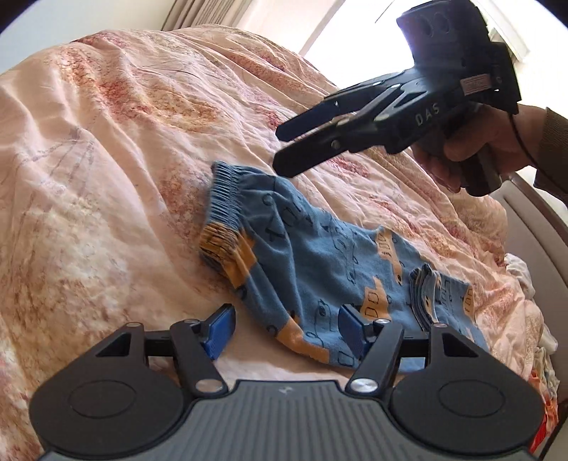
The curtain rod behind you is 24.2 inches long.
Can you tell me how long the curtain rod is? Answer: 24.2 inches
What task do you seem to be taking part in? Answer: Handling or folding a blue patterned garment on a bed.
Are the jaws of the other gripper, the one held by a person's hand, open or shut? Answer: Open
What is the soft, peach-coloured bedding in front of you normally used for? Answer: Keeping warm in bed
How much distance lies between the peach floral duvet at pixel (106, 159) and the surface at (449, 173), point to point? Reply in plain English. Answer: Straight-line distance, the peach floral duvet at pixel (106, 159) to the surface at (449, 173): 10 inches.
Does the gathered waistband at pixel (223, 198) sit beyond the 10 inches mark from the camera? True or false? Answer: False
